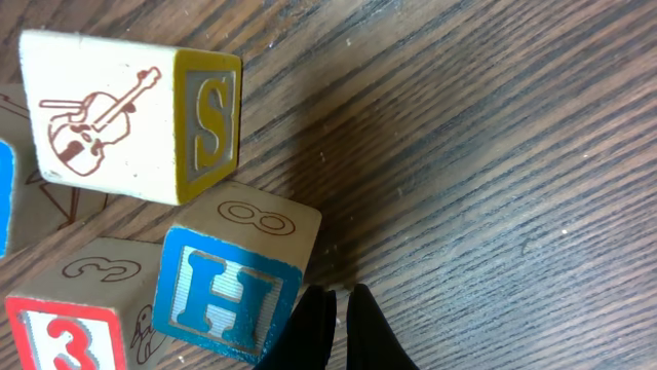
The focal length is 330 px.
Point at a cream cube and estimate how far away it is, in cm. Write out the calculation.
Pixel: (113, 108)
Endpoints: (117, 194), (136, 43)
Size in the image = √((136 - 117)² + (194 - 43)²) = 152 px
Real size ≈ 3.0 cm
Depth = focal length · real size / size in the image = 330 · 3.0 / 152 = 6.5 cm
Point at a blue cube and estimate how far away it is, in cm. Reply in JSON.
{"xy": [228, 293], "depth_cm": 7.2}
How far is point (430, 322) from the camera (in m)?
0.104
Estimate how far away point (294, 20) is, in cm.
8.1
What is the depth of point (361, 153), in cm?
9.0
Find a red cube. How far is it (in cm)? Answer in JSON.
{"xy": [56, 334], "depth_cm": 8.2}
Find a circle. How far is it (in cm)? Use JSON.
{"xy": [241, 214], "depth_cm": 8.1}
